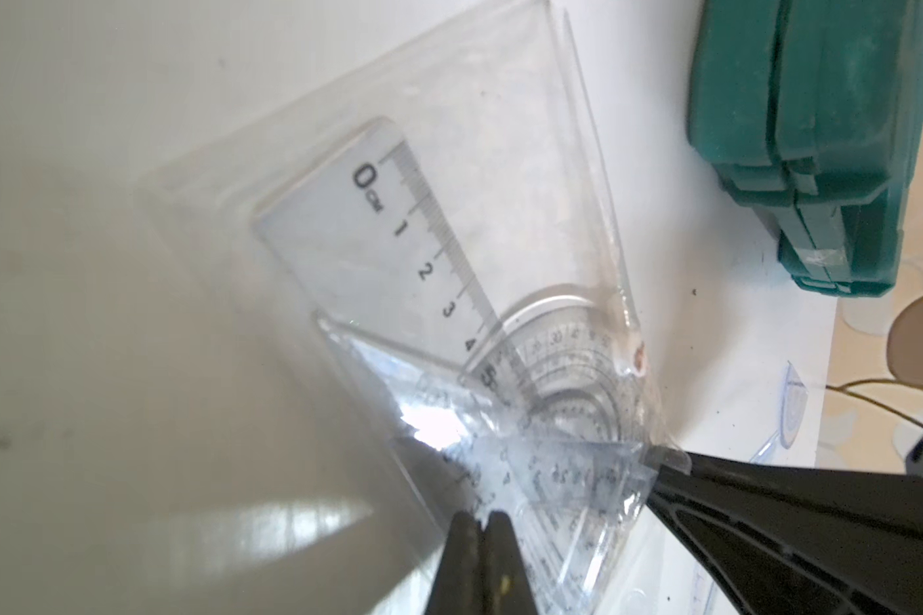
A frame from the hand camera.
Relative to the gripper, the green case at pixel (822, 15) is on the right.
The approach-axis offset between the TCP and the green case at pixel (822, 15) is 9 cm.
